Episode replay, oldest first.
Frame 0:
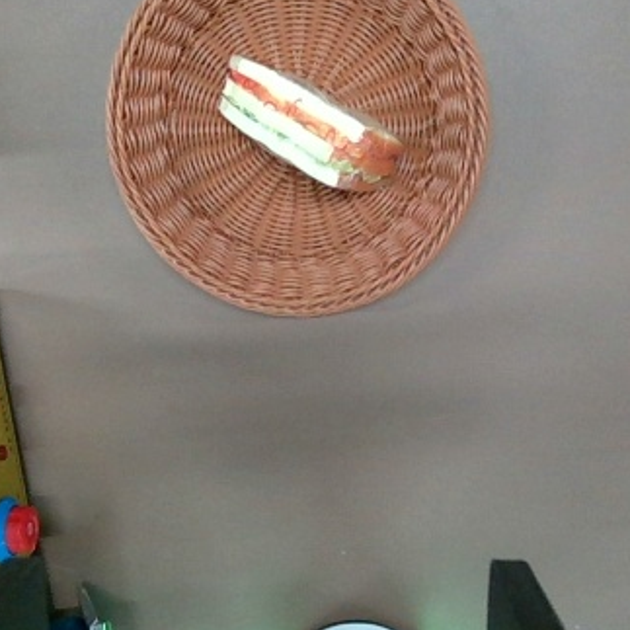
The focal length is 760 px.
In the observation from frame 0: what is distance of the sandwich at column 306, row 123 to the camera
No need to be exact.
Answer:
527 millimeters
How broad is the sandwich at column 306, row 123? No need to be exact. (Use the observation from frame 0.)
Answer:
52 millimeters
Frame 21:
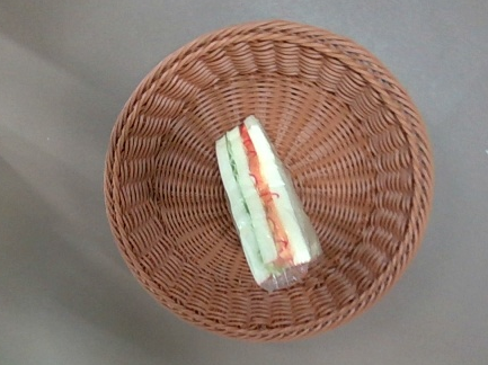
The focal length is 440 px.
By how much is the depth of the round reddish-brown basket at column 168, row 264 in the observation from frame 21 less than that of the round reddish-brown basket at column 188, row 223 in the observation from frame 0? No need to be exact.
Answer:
167 millimeters
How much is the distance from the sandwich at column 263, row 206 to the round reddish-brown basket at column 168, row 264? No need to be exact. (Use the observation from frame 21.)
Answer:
144 millimeters
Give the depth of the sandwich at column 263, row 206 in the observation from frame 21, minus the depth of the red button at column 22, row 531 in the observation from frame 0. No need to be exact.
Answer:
-293 millimeters
